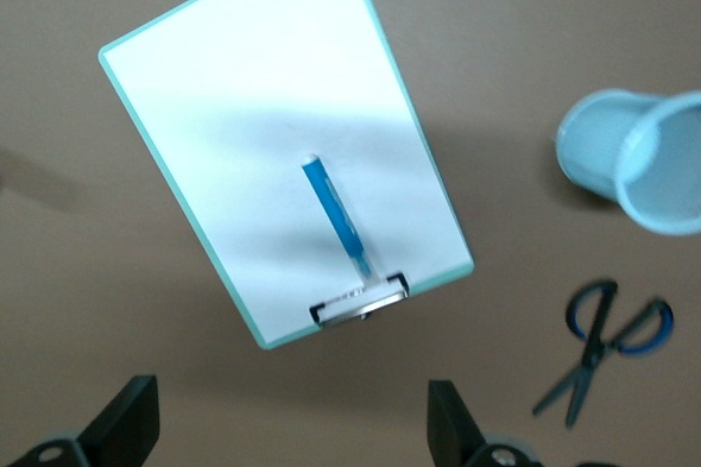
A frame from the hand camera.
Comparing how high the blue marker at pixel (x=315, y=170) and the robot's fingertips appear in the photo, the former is higher.
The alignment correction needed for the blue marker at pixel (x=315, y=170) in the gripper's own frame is 0.003 m right and 0.077 m up.
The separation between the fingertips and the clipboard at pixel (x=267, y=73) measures 0.285 m.
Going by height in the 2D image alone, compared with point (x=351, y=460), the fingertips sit higher.
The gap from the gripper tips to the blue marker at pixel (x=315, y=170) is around 0.248 m.
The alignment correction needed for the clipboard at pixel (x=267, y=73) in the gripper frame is 0.036 m left and 0.157 m up.
